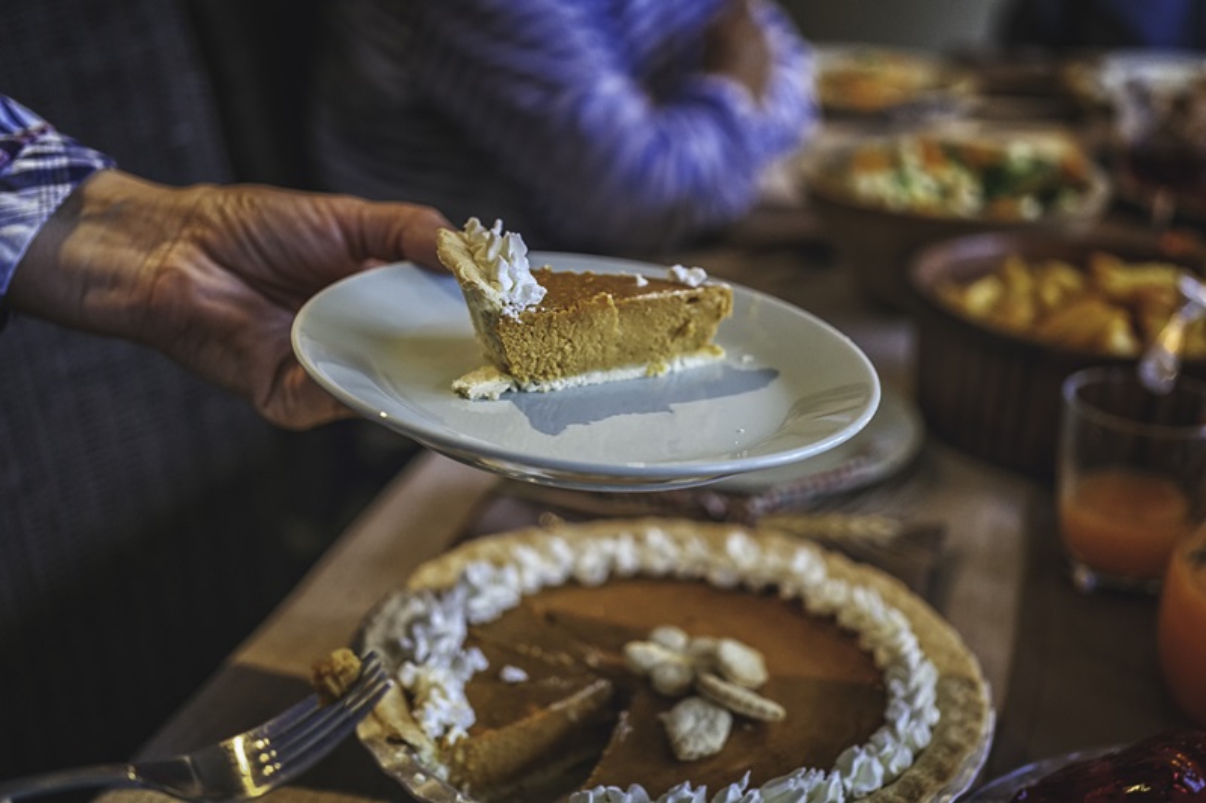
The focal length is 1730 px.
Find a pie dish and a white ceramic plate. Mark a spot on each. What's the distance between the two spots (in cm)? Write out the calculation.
Pie dish: pixel (606, 717), depth ≈ 71.3 cm
White ceramic plate: pixel (587, 425), depth ≈ 65.7 cm
Offset in the image plane ≈ 12.2 cm
Depth offset = 71.3 − 65.7 = 5.6 cm
Distance = √(offset in the image plane² + depth offset²) = √(12.2² + 5.6²) = 13.4 cm
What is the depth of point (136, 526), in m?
1.018
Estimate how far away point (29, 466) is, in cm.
93.3
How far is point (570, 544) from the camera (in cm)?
78.8
